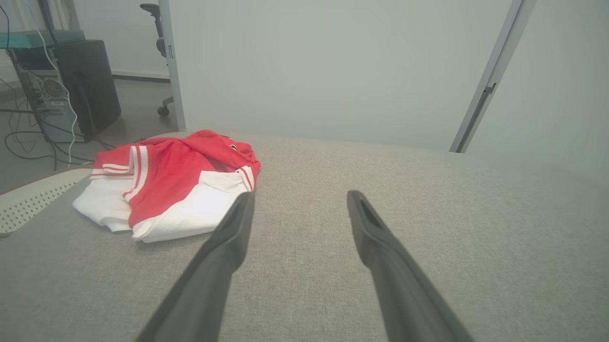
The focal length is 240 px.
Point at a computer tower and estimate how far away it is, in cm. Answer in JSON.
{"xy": [79, 57], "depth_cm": 108.1}
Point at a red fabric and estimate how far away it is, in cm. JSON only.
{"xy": [181, 157], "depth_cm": 30.0}
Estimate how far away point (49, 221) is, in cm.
25.7
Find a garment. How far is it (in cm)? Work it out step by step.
Position in the image: (165, 186)
Endpoints: (73, 203), (257, 173)
Size in the image = √((257 - 73)² + (203 - 173)²) = 186 px
Physical size ≈ 21.8 cm
Depth = focal length · physical size / size in the image = 240 · 21.8 / 186 = 28.1 cm
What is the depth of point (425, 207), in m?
0.31
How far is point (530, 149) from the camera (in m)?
0.79
